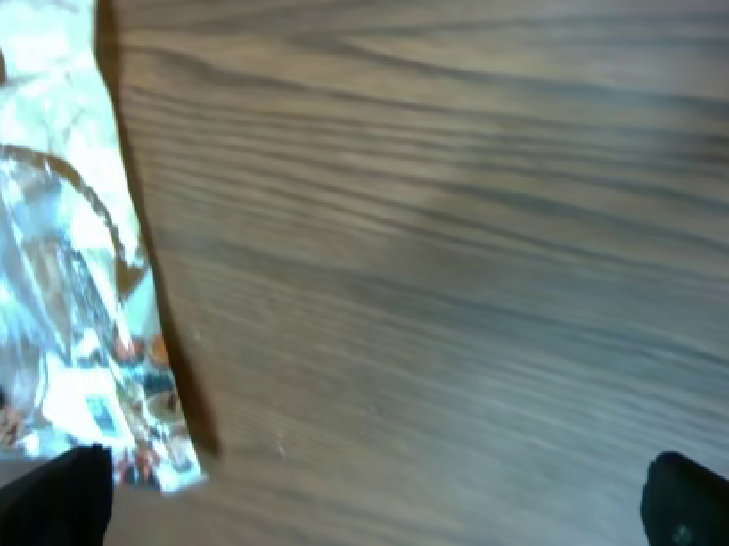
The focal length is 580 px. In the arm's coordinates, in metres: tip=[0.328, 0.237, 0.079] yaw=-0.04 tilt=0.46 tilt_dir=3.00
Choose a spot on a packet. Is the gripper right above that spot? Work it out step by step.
Packet: at (0, 97)
Spot straight below the gripper: (517, 288)
Error right in the picture ≈ -0.187 m
Error up in the picture ≈ 0.048 m
Picture right, in the arm's axes = (cos(yaw), sin(yaw)) = (cos(-0.04), sin(-0.04)) = (0.999, -0.040)
Picture up, in the arm's axes = (-sin(yaw), cos(yaw)) = (0.040, 0.999)
Move = error right × picture right + error up × picture up = -0.187 × (0.999, -0.040) + 0.048 × (0.040, 0.999) = (-0.185, 0.055) m
New position = tip + move = (0.328, 0.237) + (-0.185, 0.055) = (0.143, 0.292) m
Distance to move = √((-0.185)² + 0.055²) = 0.193 m
Lined up (within 0.02 m)? 0.193 ≥ 0.02, so no
